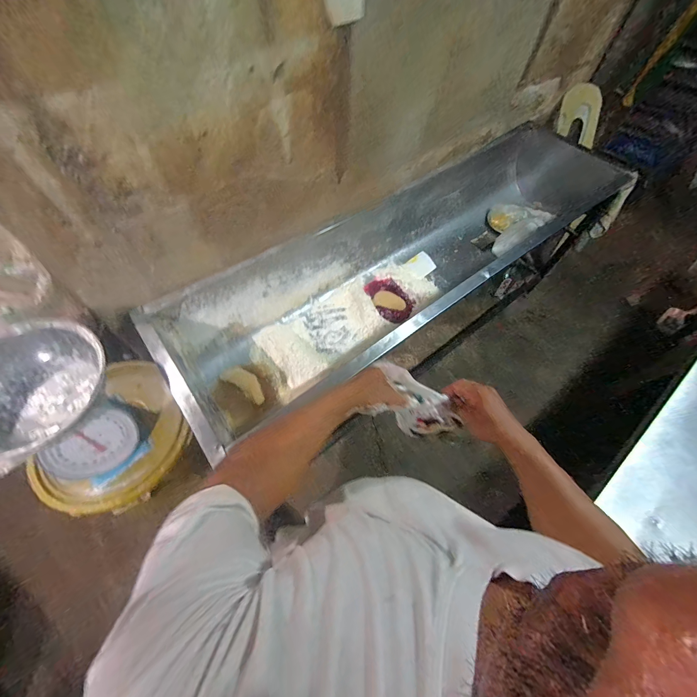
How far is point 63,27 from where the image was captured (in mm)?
479

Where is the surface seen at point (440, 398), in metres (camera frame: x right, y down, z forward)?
(0.149, 0.081, 0.496)

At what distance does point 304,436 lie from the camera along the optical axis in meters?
0.430

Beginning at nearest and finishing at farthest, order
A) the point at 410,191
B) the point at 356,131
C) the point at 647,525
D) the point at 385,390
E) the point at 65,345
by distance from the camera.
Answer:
the point at 385,390 < the point at 647,525 < the point at 65,345 < the point at 356,131 < the point at 410,191

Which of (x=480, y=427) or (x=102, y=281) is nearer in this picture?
(x=480, y=427)

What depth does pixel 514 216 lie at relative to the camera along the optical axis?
4.734ft

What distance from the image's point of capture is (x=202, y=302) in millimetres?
955

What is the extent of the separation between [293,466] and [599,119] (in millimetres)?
2386

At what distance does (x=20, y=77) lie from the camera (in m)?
0.479

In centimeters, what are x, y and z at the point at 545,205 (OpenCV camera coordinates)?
(102.1, -73.9, 158.1)

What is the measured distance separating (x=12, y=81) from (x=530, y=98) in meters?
1.649

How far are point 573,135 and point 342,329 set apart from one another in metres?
1.847

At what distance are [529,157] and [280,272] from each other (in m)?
1.370

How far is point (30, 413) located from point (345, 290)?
0.983 metres

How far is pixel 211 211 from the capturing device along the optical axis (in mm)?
838

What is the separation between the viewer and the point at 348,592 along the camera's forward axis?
7.57 inches

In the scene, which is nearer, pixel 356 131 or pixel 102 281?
pixel 102 281

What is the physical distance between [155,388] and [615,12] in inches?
89.67

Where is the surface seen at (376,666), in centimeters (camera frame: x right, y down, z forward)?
(1.4, 16.1, 15.5)

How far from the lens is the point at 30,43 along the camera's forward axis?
1.525ft

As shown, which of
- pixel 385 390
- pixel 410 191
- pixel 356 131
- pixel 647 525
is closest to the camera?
pixel 385 390

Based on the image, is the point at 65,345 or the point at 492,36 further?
the point at 492,36

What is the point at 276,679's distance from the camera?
146 millimetres
